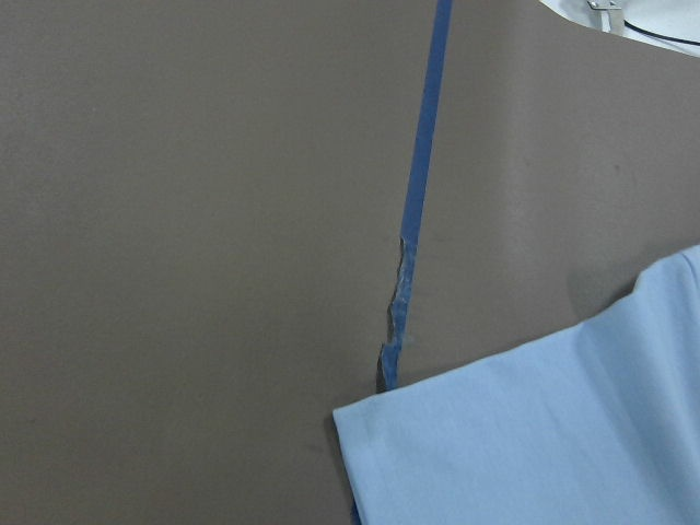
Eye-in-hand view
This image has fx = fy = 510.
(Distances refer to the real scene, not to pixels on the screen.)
Find the distance between the spot at pixel column 551, row 139 and the spot at pixel column 569, row 343.
12.9cm
What distance is the spot at pixel column 569, row 343 from the camera at?
25.8cm
The spot at pixel column 153, row 176 and the spot at pixel column 598, row 409: distance?
25.1cm
What's the camera's distance to the spot at pixel column 692, row 461?
24.3cm
